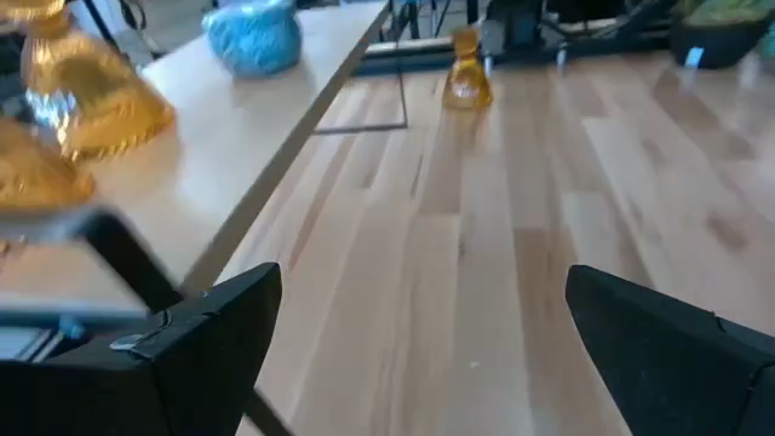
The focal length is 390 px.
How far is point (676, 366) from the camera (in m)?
0.071
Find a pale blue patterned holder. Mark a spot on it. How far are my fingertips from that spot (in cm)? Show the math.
Where the fingertips would meet: pixel (426, 291), depth: about 11.0 cm
Pale blue patterned holder: pixel (251, 29), depth: about 24.6 cm
Ahead = object depth - fingertip depth = 24.6 - 11.0 = 13.6 cm
Right of the fingertips: about -9.8 cm
Down from the fingertips: about -14.1 cm
Straight-line distance = sqrt(ahead^2 + right^2 + down^2) = sqrt(13.6^2 + (-9.8)^2 + (-14.1)^2) = 21.9 cm
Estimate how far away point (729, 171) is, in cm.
34.2
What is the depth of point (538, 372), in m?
0.231
